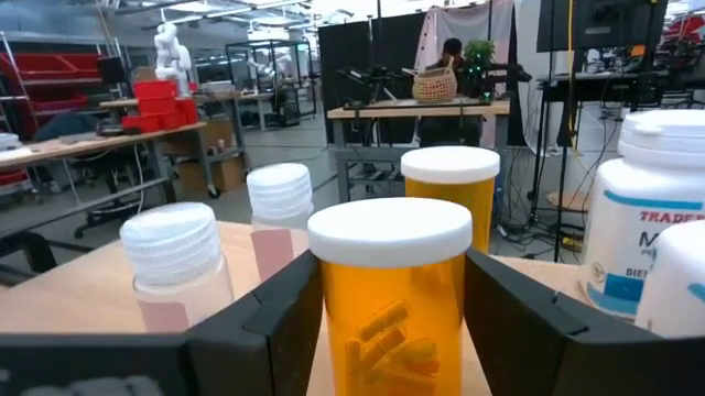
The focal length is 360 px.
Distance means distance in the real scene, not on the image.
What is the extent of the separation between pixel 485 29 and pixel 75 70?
184.08 inches

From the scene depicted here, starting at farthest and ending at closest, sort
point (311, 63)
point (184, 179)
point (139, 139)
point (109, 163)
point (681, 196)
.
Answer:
1. point (311, 63)
2. point (184, 179)
3. point (109, 163)
4. point (139, 139)
5. point (681, 196)

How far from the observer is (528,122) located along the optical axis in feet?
10.187

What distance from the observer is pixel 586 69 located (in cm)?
224.3

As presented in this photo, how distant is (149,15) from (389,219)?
6367 millimetres

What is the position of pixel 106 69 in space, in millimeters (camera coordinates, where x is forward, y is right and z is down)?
(4027, -2826, -1485)

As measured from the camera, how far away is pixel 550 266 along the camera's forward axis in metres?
0.191

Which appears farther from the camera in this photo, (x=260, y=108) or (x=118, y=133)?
(x=260, y=108)

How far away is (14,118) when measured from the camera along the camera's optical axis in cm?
351.1

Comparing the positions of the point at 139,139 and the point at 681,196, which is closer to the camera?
the point at 681,196

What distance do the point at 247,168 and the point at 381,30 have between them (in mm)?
2269

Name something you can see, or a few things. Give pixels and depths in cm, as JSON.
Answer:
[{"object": "white cap", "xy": [390, 233], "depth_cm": 8.5}]

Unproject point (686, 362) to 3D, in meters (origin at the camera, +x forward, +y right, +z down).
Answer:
(0.039, 0.037, 0.018)

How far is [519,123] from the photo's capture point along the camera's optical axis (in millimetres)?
3142

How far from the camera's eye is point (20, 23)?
3.852 m

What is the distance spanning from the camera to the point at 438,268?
0.085 metres

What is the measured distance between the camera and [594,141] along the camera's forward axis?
3.475 meters

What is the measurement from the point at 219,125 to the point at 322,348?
12.316 feet
